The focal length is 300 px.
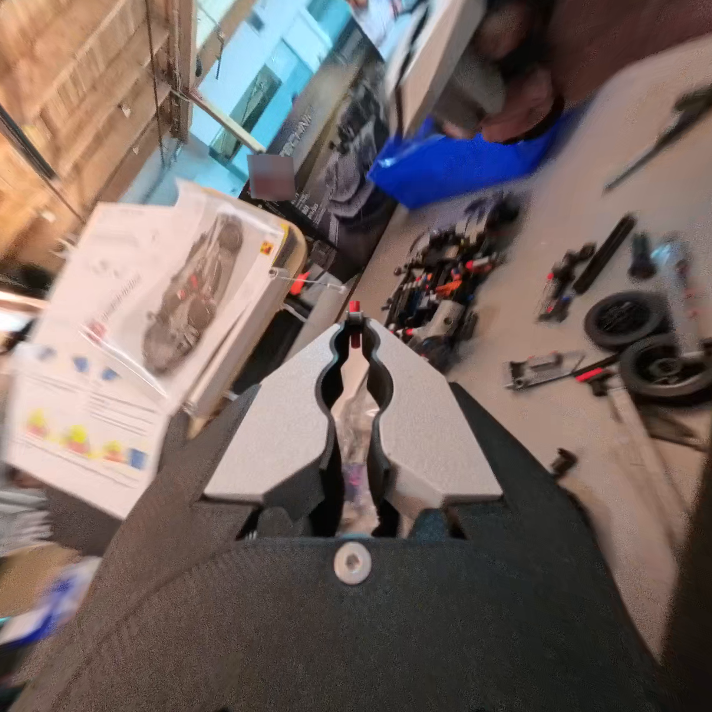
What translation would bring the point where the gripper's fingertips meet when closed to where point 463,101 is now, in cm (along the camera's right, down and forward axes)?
(6.4, -13.7, 2.8)

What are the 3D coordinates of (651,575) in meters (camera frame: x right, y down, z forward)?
(0.148, 0.110, 0.150)

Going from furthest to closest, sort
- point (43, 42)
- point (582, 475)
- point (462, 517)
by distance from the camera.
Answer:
point (43, 42) → point (582, 475) → point (462, 517)

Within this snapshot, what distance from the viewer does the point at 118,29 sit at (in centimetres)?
402.4

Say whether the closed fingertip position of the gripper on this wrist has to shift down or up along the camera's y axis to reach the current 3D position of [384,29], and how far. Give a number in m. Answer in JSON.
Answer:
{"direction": "up", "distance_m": 0.631}

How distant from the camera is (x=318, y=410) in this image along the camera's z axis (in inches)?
3.31

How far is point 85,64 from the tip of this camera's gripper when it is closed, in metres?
6.29

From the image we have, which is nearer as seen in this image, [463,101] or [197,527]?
[197,527]

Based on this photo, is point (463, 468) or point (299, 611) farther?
point (463, 468)

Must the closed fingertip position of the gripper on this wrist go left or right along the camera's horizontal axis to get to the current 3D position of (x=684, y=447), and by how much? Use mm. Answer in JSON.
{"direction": "right", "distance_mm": 179}

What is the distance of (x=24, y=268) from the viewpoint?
4.63 m

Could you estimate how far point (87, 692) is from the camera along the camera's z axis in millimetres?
37

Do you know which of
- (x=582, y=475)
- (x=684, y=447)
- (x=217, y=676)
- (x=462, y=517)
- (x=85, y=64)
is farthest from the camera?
(x=85, y=64)

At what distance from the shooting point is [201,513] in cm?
6.0

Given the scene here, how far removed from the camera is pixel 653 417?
17.6cm

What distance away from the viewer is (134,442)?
1.253ft

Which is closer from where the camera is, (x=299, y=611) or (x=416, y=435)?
(x=299, y=611)

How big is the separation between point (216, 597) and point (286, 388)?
5.4cm

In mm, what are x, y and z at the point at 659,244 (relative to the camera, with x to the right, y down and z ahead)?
(221, -81, 218)

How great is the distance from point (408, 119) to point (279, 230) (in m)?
0.25

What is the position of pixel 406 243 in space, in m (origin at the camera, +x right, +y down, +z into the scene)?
(0.090, -0.199, 0.527)

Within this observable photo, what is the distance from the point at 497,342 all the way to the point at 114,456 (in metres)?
0.48

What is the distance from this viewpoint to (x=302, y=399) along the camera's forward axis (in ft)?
0.29

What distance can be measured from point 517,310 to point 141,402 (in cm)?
45.5

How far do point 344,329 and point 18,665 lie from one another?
281.8cm

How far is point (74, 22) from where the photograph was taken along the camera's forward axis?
10.719ft

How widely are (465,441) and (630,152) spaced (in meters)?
0.36
